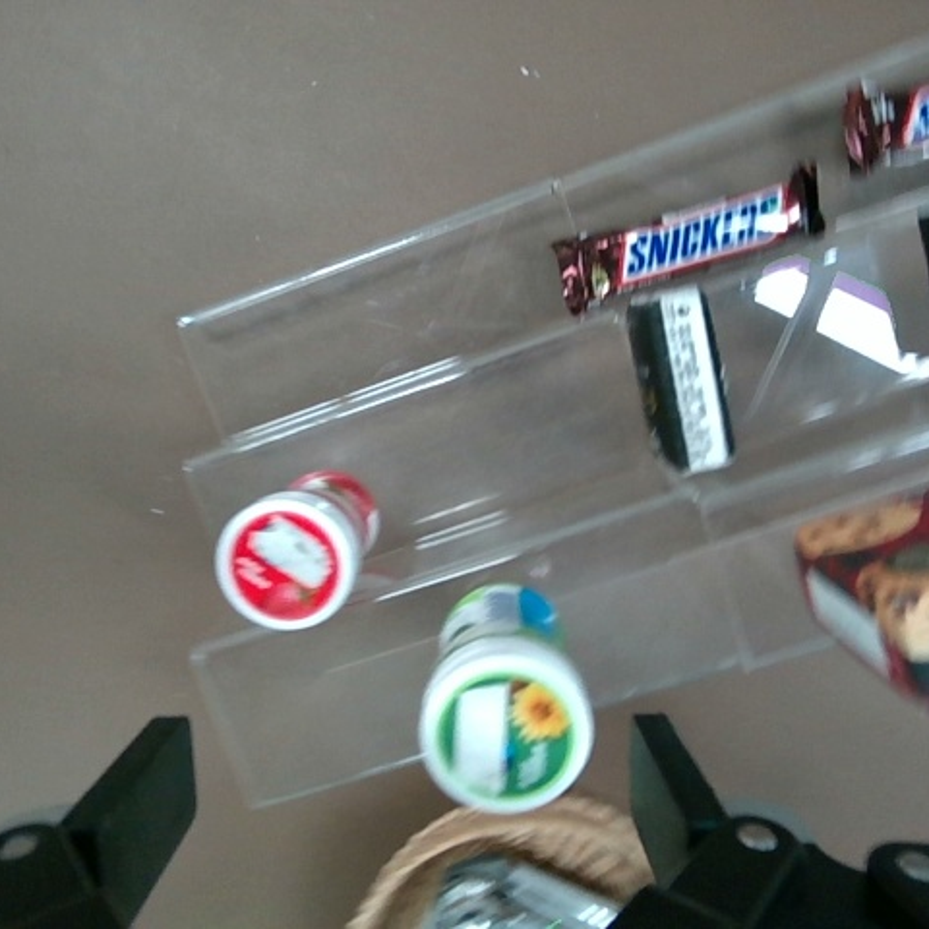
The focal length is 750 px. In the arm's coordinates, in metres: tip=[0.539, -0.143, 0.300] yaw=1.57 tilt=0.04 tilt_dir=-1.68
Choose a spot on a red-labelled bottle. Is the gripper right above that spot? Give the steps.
Red-labelled bottle: pixel (291, 558)
Where the gripper would land: (468, 489)
Error right in the image ≈ -0.065 m
Error up in the image ≈ 0.000 m
Image right, in the arm's axes = (cos(yaw), sin(yaw)) = (cos(1.57), sin(1.57)) = (0.001, 1.000)
Image up, in the arm's axes = (-sin(yaw), cos(yaw)) = (-1.000, 0.001)
Move = error right · image right + error up · image up = -0.065 · (0.001, 1.000) + 0.000 · (-1.000, 0.001) = (0.000, -0.065) m
Goal = tip + move = (0.539, -0.143) + (0.000, -0.065) = (0.539, -0.208) m
Distance to move = √(0.000² + (-0.065)²) = 0.065 m
Lined up (within 0.02 m)? 0.065 ≥ 0.02, so no
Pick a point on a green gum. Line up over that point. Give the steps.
Green gum: pixel (506, 720)
Where the gripper would land: (468, 489)
Error right in the image ≈ 0.019 m
Error up in the image ≈ -0.039 m
Image right, in the arm's axes = (cos(yaw), sin(yaw)) = (cos(1.57), sin(1.57)) = (0.001, 1.000)
Image up, in the arm's axes = (-sin(yaw), cos(yaw)) = (-1.000, 0.001)
Move = error right · image right + error up · image up = 0.019 · (0.001, 1.000) + (-0.039) · (-1.000, 0.001) = (0.039, 0.019) m
Goal = tip + move = (0.539, -0.143) + (0.039, 0.019) = (0.578, -0.124) m
Distance to move = √(0.039² + 0.019²) = 0.043 m
Lined up to begin with (within 0.02 m)? 0.043 ≥ 0.02, so no
